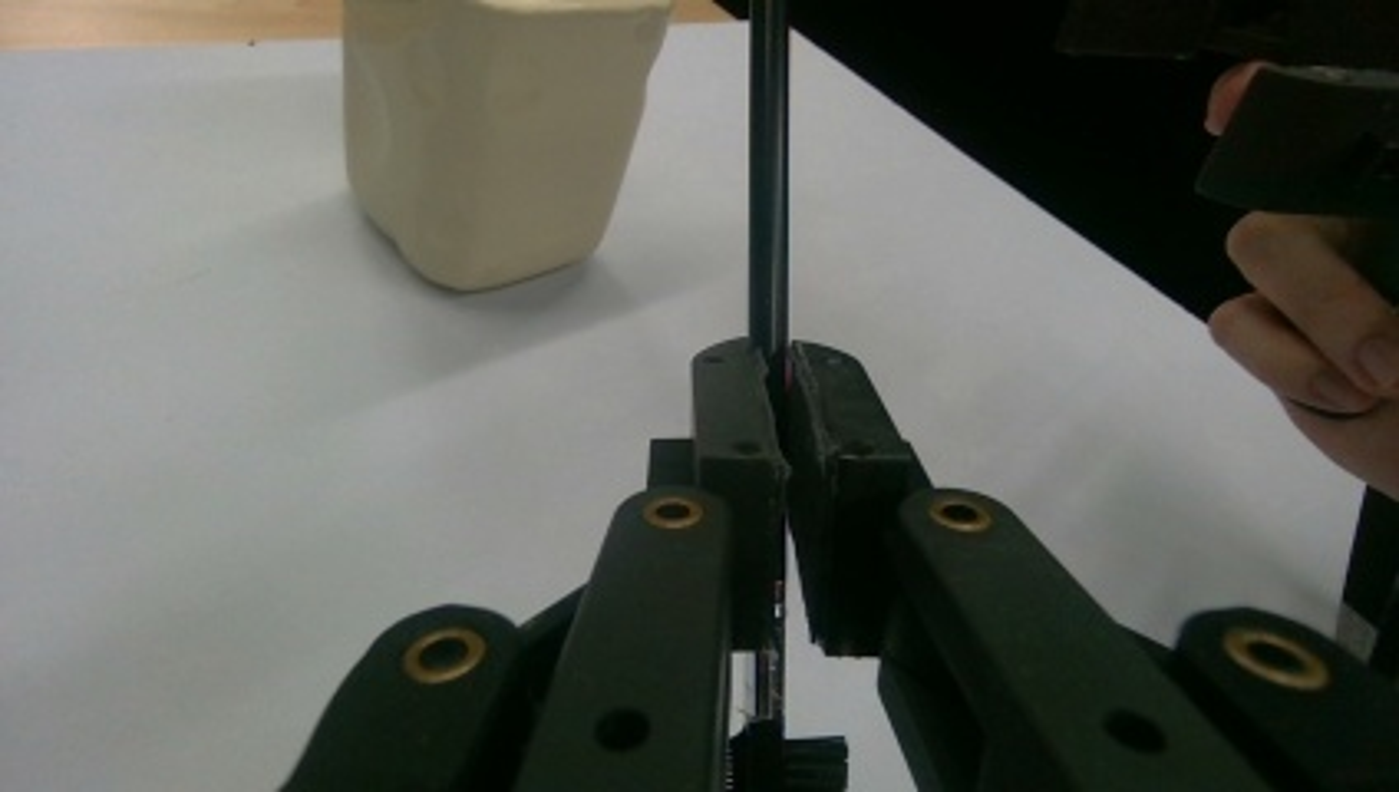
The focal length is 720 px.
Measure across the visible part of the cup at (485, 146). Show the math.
True size ≈ 10.0 cm
Edges: (344, 146), (631, 146)
Apparent size = 631 - 344 = 287 px
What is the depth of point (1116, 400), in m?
0.362
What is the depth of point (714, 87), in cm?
45.1
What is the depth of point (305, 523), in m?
0.190
